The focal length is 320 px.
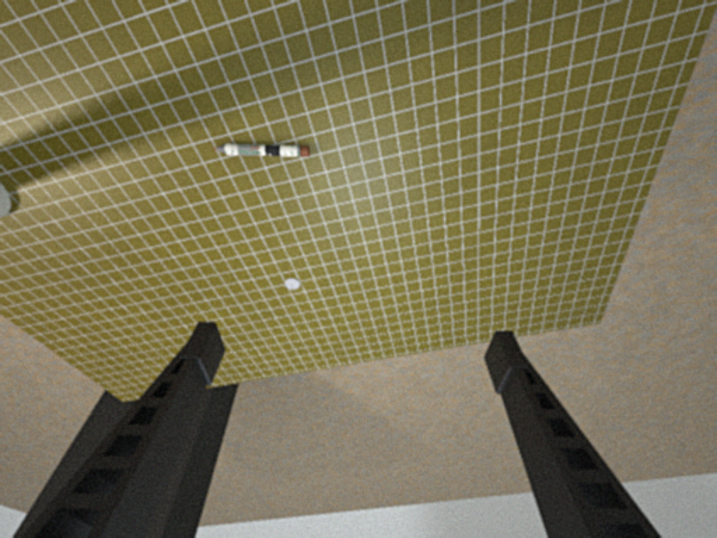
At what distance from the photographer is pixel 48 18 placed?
0.294 metres

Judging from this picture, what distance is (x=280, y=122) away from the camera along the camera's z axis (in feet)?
1.167

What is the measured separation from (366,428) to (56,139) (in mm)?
2593

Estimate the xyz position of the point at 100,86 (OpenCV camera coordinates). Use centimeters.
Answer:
(-26.5, -18.7, 32.9)

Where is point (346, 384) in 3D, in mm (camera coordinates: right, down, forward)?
(-78, 760, 2111)

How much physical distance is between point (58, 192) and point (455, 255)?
0.532m

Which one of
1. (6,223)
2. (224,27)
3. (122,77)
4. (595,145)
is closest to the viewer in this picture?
(224,27)

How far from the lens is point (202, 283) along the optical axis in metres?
0.502

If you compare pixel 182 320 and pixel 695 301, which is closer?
pixel 182 320

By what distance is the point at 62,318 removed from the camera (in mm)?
543

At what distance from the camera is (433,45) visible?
12.40 inches

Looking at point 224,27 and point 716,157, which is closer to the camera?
point 224,27

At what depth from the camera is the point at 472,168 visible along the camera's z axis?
0.396 meters

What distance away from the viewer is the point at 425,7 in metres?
0.296

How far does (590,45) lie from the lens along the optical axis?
1.045 ft

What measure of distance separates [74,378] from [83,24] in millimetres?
2433

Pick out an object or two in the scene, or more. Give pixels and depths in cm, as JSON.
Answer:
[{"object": "coin", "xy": [291, 283], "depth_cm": 50.4}, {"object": "marker", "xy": [265, 150], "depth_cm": 36.3}]

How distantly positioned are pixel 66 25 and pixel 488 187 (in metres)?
0.467
